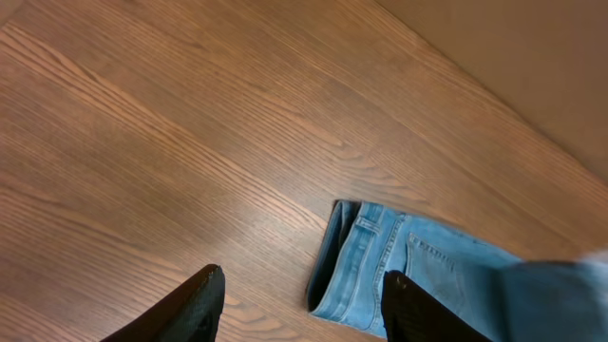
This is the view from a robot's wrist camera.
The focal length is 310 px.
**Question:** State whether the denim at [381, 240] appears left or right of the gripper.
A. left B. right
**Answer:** B

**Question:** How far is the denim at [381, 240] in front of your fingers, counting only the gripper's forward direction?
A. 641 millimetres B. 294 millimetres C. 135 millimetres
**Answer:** B

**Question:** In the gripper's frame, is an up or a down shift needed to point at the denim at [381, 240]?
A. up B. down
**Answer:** B

